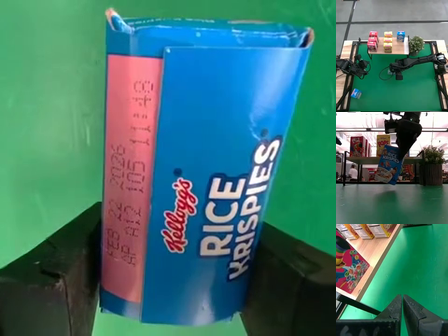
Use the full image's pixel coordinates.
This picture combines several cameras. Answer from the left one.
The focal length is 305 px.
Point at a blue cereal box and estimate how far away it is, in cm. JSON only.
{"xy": [203, 168], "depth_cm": 6.5}
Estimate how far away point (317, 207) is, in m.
0.22
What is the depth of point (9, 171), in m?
0.20
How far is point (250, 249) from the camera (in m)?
0.08
